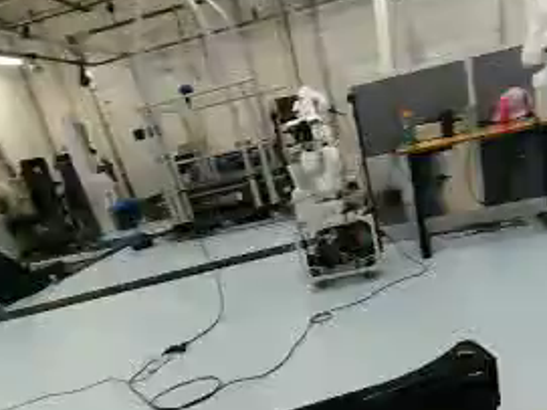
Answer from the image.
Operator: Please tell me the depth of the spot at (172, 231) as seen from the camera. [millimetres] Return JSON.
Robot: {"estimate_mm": 6636}
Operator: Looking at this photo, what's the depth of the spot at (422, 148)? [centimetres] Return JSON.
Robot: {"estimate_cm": 307.4}
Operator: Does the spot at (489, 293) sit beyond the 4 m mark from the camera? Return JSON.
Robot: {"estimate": false}
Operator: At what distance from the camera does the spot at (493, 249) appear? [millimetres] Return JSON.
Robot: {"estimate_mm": 3046}
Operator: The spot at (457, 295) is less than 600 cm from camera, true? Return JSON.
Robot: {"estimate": true}
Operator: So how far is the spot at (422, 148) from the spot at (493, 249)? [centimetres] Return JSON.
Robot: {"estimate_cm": 80.1}
